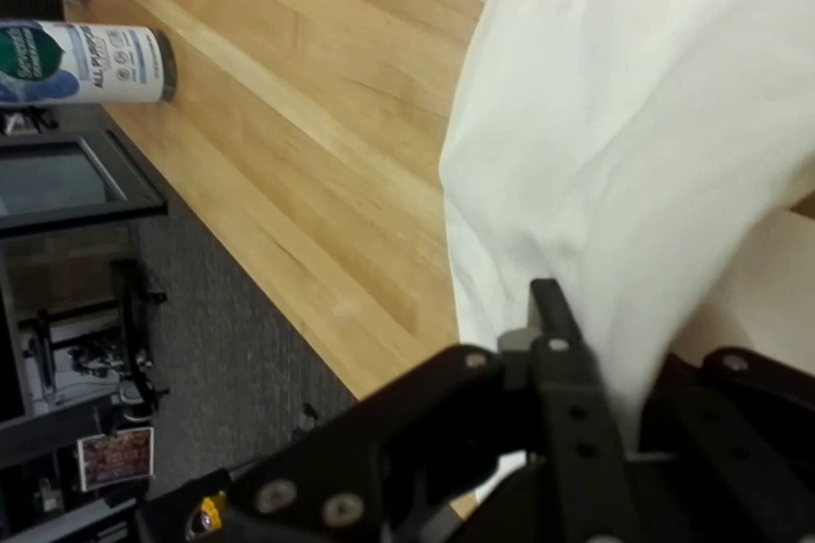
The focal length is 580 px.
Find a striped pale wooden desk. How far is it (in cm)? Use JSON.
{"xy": [335, 133], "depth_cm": 40.9}
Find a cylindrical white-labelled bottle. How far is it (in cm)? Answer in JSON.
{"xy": [106, 63], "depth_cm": 52.3}
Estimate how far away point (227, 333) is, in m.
3.052
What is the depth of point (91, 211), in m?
3.162
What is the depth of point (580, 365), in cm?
11.8
